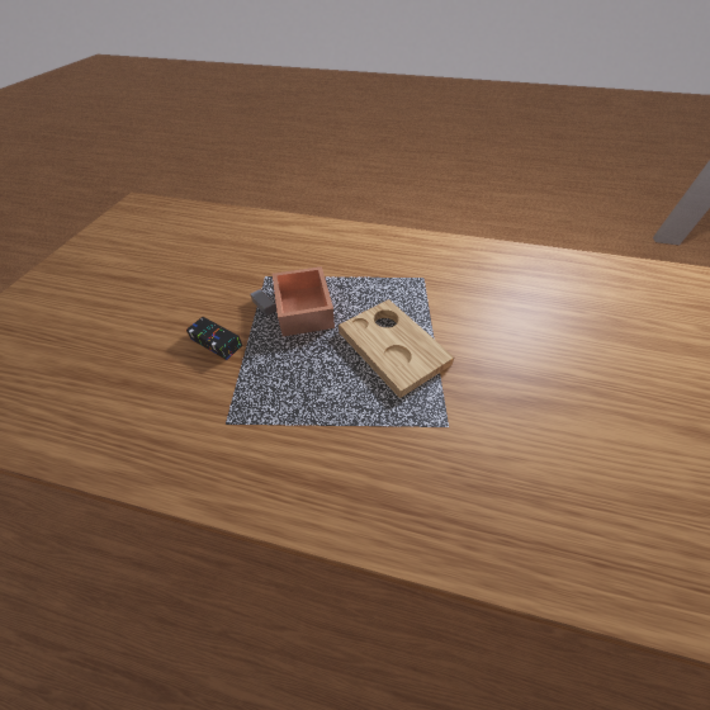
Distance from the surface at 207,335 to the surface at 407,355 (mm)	327 millimetres
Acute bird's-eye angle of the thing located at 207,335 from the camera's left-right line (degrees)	32 degrees
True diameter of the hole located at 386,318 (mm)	43 millimetres
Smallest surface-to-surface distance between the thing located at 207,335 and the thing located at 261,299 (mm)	74 millimetres
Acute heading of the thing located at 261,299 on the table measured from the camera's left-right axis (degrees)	51 degrees
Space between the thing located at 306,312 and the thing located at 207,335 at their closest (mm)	67 millimetres
